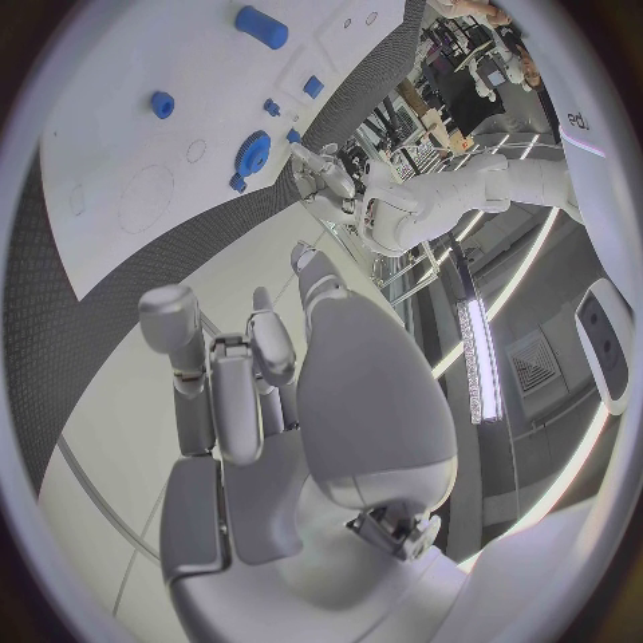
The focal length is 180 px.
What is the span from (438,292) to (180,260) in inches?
112.67

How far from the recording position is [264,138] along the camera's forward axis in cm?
19.4

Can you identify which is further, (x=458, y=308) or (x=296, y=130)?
(x=458, y=308)

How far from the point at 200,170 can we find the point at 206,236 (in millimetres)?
140

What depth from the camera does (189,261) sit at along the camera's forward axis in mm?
277

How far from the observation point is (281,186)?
0.440 m

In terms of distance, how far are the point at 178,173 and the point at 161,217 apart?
4.8 cm

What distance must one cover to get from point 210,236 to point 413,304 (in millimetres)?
2732

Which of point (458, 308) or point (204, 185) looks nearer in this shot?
point (204, 185)

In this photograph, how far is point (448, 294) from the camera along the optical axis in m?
2.128

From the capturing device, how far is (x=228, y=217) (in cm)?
30.8

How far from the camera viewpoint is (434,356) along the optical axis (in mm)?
1898

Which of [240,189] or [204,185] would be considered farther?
[240,189]

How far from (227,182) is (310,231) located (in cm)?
85.9

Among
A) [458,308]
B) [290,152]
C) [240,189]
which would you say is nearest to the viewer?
[240,189]

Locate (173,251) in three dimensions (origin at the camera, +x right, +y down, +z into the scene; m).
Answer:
(-0.211, -0.083, 0.211)

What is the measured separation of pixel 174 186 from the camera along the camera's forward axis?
0.451 feet

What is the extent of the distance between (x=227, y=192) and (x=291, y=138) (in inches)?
5.47

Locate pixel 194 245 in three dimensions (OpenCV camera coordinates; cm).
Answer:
(-20.9, -10.4, 26.1)

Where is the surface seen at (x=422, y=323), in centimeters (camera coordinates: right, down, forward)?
(147.5, 2.8, 224.1)

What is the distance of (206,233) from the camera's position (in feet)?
0.895

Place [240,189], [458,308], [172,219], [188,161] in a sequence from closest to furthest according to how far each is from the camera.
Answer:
[188,161] → [172,219] → [240,189] → [458,308]

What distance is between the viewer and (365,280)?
1.175m
